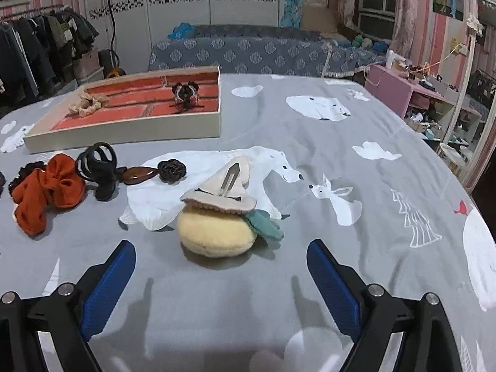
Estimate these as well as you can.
<question>If a hook dragged the black scrunchie at column 172, row 170 horizontally until it reached the nearer side edge of the picture, would it move left or right?</question>
<answer>left</answer>
<question>If you stood in front of the camera, facing it, which way, right or left, would you turn your head to look straight at the black scrunchie at column 172, row 170?</question>
<answer>right</answer>
<question>If you ran np.flipud on the photo, which side would the rust-orange scrunchie at column 59, row 186 appear on, right or left?</question>
<answer>left</answer>
